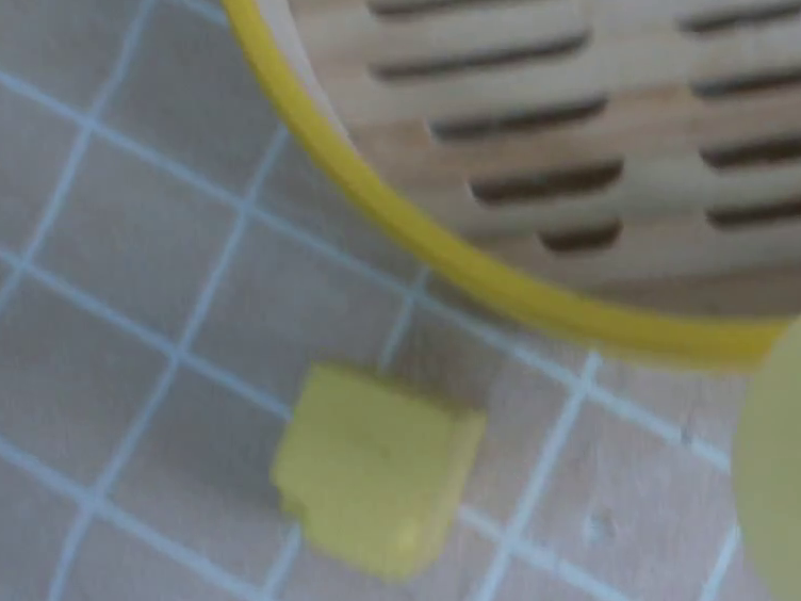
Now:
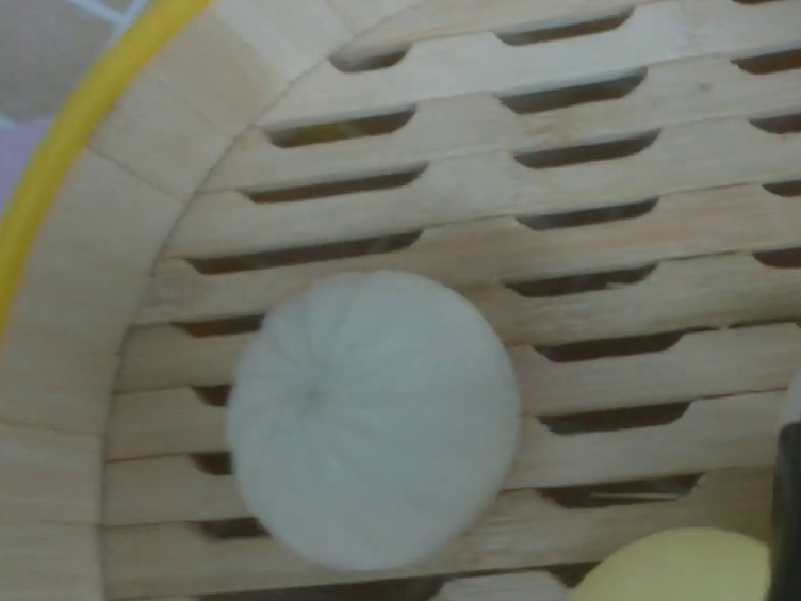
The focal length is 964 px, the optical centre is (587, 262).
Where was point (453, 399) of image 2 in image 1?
out of view
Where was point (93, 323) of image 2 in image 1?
out of view
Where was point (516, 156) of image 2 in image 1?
out of view
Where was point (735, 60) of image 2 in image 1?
out of view
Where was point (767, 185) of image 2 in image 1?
out of view
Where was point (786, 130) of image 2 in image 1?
out of view
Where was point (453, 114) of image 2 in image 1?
out of view
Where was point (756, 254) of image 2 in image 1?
out of view
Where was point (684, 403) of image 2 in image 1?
out of view
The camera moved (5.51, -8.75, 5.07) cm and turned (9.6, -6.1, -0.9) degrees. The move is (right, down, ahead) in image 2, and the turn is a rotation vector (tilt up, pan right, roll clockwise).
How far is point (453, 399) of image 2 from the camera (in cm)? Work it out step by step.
In image 1: out of view, so can't triangulate
Depth by eye ≈ 16.9 cm
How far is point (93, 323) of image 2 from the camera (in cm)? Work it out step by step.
In image 1: out of view, so can't triangulate
Depth by eye ≈ 20.1 cm
